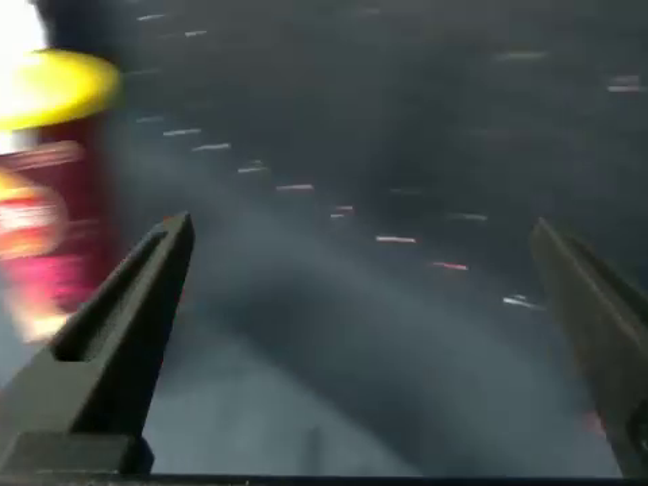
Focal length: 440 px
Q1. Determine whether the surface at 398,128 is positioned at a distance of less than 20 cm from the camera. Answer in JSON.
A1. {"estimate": false}

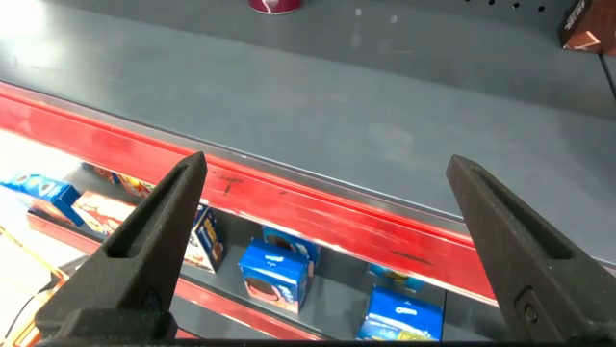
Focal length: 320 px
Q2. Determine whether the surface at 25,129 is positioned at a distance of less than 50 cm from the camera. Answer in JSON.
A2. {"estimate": true}

